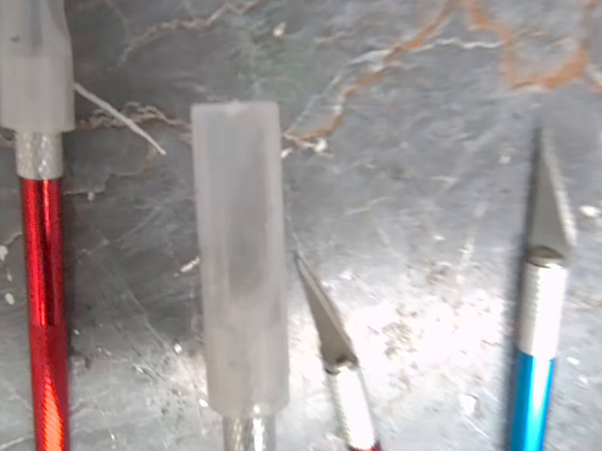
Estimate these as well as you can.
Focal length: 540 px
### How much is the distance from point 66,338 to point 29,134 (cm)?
It's about 4.3 centimeters.

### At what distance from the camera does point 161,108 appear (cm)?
Depth: 10.4 centimeters.

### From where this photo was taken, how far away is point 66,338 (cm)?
Somewhere near 11.3 centimeters.

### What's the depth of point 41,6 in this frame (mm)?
Approximately 90 millimeters.

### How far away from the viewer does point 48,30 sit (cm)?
9.0 centimeters or so.

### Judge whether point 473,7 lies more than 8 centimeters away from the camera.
Yes.

